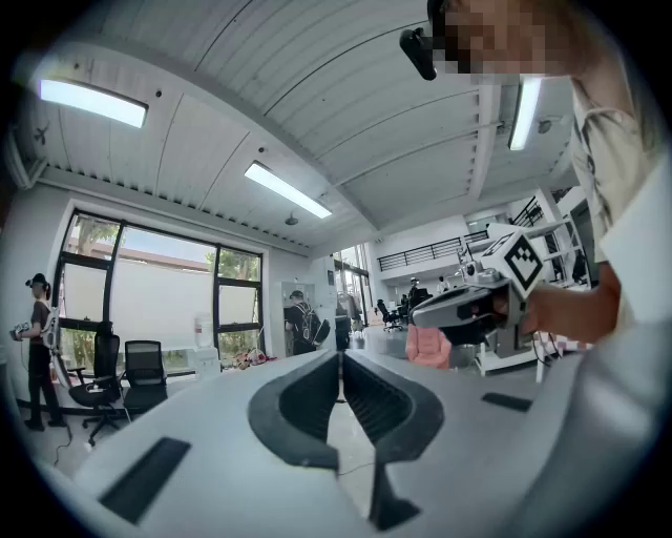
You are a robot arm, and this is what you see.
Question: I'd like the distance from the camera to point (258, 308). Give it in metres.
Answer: Roughly 3.010m from the viewpoint.

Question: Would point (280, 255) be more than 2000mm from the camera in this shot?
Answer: Yep.

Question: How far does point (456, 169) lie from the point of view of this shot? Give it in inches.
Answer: 68.3in from the camera.

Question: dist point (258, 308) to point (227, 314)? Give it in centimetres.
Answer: roughly 65.9cm

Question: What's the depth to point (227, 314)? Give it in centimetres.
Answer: Looks like 247.3cm.

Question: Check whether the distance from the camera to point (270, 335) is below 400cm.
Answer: Yep.

